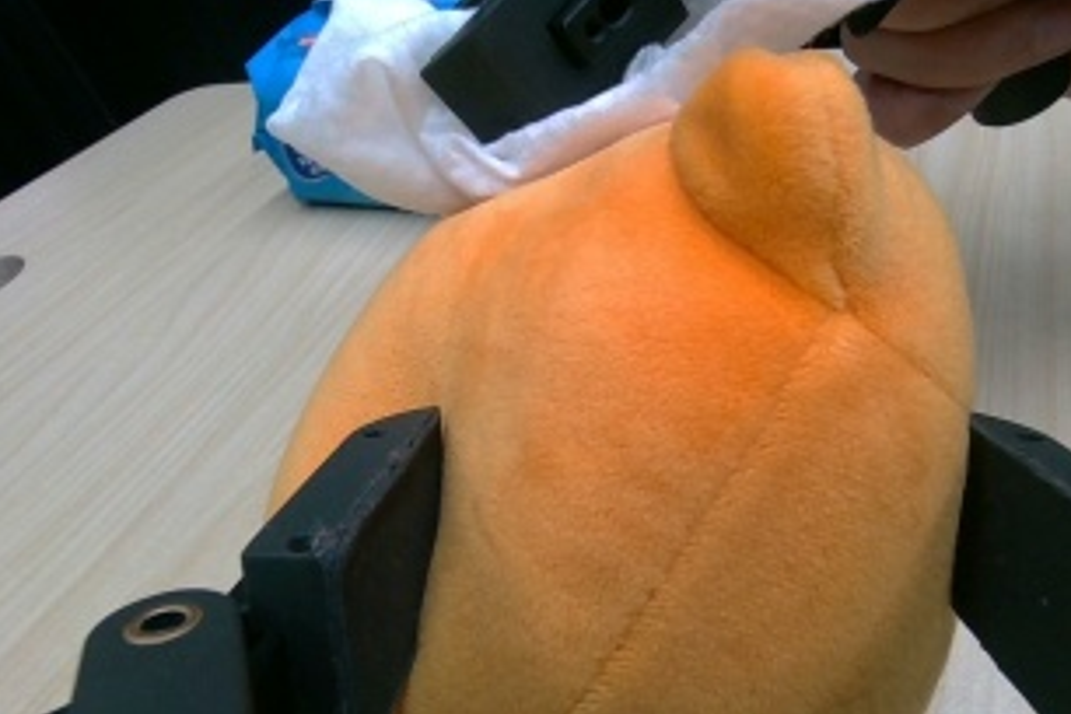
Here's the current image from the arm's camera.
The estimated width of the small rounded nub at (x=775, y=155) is 2.2 cm.
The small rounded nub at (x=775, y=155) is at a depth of 7.2 cm.
